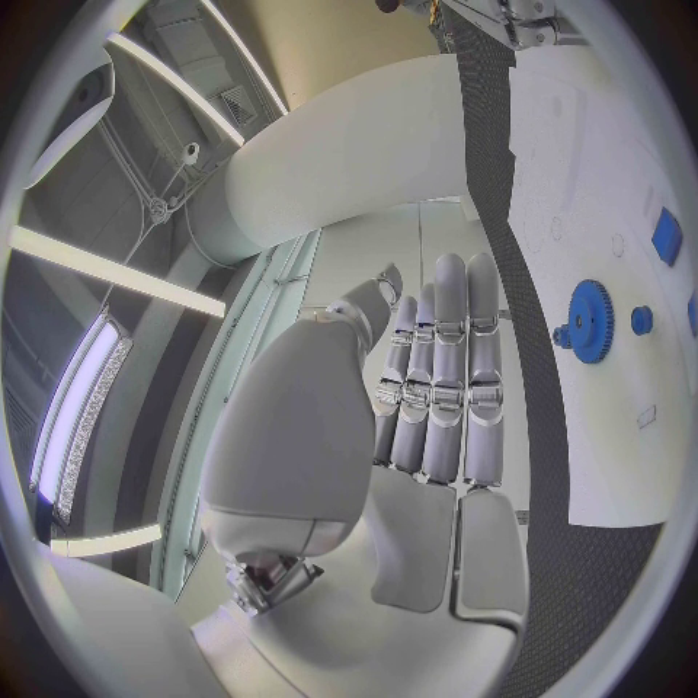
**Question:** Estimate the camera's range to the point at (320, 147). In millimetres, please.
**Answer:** 820mm from the camera.

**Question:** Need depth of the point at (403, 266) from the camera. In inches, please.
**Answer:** Estimated at 43.4in.

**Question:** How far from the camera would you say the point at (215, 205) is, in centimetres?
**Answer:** Roughly 116.5cm.

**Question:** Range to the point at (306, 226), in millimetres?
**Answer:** Maybe 1179mm.

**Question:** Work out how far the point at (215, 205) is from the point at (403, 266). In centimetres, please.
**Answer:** I'd say 145.3cm.

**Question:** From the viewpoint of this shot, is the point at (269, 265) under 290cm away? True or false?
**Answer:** true

